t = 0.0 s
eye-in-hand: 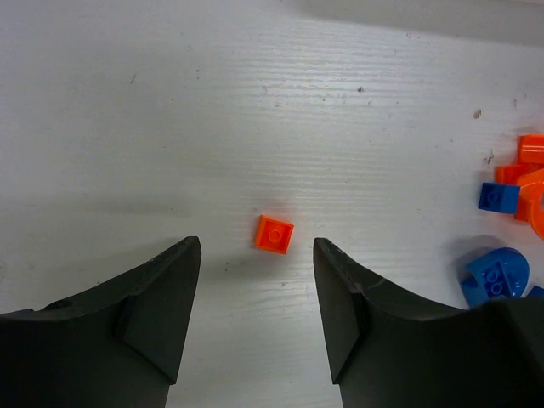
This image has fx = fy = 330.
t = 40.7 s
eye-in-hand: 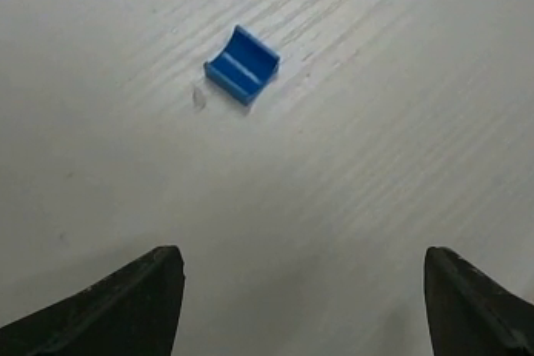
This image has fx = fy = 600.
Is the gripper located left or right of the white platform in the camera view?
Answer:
left
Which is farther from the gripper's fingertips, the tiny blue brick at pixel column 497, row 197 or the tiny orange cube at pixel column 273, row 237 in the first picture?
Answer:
tiny blue brick
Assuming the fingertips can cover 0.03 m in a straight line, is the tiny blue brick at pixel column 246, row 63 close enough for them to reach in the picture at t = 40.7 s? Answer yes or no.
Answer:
No.
